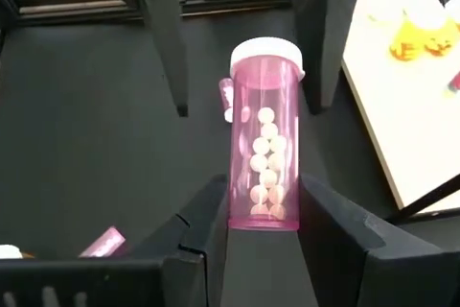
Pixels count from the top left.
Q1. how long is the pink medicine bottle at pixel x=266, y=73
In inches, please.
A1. 2.4

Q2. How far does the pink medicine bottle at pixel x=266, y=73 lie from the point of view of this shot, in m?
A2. 0.104

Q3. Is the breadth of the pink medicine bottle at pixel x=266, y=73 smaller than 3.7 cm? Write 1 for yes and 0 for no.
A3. 1

